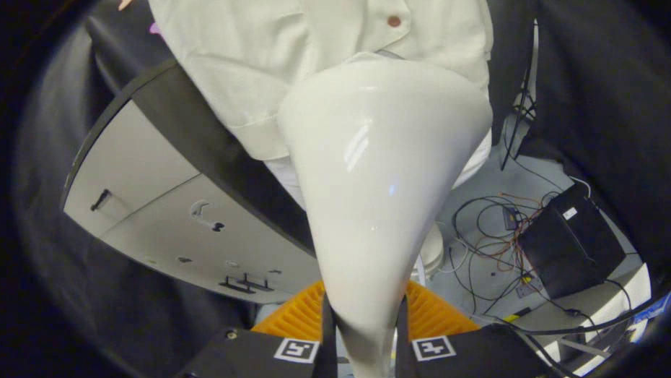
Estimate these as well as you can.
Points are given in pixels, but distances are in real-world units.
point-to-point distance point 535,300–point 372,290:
104.5 centimetres
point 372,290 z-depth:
9.5 centimetres
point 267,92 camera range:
22.7 centimetres
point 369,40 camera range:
19.7 centimetres
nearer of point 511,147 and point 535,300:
point 535,300
